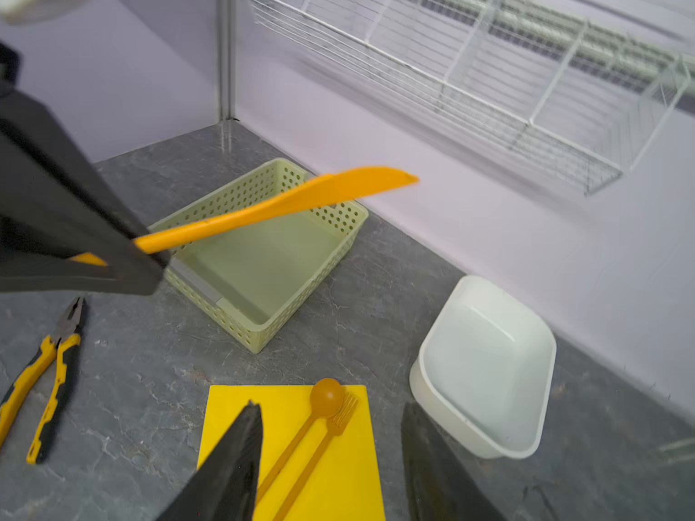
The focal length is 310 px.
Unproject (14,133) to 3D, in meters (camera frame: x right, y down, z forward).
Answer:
(-0.124, -0.044, 0.106)

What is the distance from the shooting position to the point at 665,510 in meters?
0.447

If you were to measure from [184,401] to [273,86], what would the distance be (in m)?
0.648

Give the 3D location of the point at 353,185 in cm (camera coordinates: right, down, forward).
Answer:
(0.2, -2.9, 12.6)

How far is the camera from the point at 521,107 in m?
0.483

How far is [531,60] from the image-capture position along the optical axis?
0.455 meters

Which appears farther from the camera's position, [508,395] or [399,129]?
[399,129]

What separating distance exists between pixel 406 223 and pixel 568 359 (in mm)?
376

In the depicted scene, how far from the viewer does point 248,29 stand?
67.0cm

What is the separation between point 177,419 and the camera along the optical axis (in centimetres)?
34.7

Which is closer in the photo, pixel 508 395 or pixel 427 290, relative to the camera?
pixel 508 395

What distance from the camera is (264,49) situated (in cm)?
67.4

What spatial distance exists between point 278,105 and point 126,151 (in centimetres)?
35.2

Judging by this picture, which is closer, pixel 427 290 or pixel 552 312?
pixel 427 290

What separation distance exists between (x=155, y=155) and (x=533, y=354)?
31.09 inches

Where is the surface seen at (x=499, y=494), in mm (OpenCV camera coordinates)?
(184, 267, 397)

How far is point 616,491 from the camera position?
1.457 feet

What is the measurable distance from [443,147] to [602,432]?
49.7 centimetres

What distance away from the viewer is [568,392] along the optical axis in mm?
525

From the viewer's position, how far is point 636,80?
412mm

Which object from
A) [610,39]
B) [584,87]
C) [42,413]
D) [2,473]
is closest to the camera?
[2,473]

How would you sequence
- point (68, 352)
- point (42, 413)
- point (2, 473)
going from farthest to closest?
point (68, 352)
point (42, 413)
point (2, 473)

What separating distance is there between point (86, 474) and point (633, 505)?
656 millimetres
